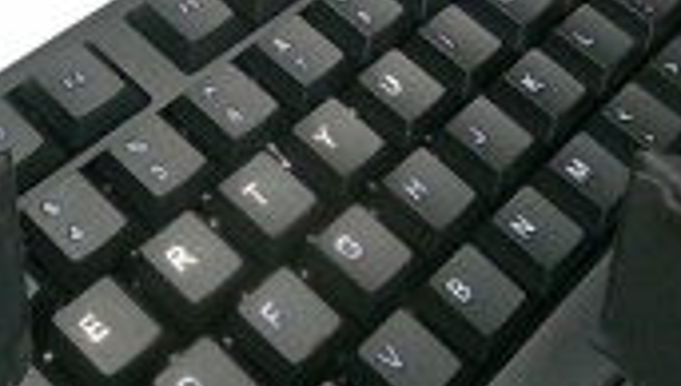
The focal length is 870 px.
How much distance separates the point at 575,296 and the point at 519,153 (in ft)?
0.098

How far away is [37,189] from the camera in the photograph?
0.150 meters

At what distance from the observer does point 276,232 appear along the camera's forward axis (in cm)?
15.0

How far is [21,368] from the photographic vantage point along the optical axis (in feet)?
0.336

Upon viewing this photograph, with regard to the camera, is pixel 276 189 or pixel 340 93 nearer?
pixel 276 189

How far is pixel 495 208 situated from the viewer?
16.9 centimetres

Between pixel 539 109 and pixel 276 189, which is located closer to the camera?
pixel 276 189

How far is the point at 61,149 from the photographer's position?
155 millimetres

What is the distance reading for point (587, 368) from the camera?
15.3 cm

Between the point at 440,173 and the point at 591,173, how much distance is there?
3.1cm

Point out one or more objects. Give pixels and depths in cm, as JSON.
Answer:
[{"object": "letter keys", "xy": [213, 288], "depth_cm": 14.3}]

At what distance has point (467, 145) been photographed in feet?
0.556

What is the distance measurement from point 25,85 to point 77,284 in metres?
0.042

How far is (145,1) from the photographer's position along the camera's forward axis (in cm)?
17.3

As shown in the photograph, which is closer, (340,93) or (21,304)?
(21,304)

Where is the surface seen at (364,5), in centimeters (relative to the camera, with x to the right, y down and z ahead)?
(0.4, -3.8, 18.3)

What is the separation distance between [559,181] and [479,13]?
43 millimetres

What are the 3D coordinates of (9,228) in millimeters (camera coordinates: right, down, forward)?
(-39, 4, 100)
